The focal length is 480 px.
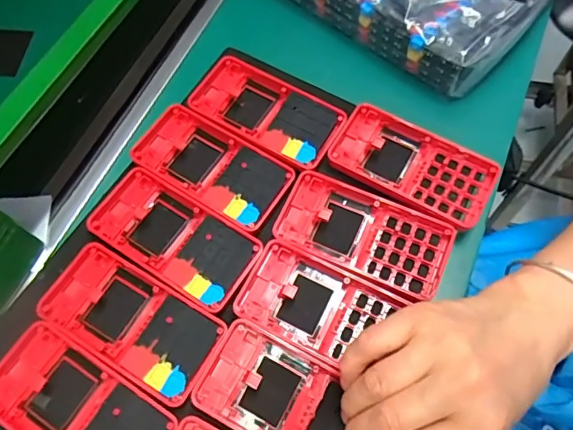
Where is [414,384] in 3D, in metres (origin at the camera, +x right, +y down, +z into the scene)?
(0.067, 0.088, 0.250)

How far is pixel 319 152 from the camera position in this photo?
0.378 m

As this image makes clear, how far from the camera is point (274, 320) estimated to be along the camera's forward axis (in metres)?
0.331

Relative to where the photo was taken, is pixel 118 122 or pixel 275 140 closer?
pixel 275 140

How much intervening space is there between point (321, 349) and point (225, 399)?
7.0 centimetres

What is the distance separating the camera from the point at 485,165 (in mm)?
372

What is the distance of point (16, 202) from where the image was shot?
38.4cm

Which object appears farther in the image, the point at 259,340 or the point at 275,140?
the point at 275,140

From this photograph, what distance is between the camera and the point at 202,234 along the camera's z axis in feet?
1.158

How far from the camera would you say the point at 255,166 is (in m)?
0.376

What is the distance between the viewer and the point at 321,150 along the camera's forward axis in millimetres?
378

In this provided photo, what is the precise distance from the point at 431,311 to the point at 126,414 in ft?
0.653

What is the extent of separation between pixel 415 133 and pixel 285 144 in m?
0.105

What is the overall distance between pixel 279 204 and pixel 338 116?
0.090 meters

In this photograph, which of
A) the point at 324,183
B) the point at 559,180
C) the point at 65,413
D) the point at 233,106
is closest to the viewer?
the point at 65,413

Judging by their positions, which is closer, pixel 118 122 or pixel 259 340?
pixel 259 340

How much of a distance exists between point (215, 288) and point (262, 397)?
7.9cm

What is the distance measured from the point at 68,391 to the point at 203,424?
9.8cm

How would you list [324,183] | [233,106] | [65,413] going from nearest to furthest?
[65,413]
[324,183]
[233,106]

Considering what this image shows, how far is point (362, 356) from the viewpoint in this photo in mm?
268

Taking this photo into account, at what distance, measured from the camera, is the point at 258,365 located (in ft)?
1.053

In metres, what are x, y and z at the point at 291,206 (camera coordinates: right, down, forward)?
(0.003, -0.006, 0.366)

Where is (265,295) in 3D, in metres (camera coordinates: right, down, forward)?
(-0.015, 0.056, 0.337)
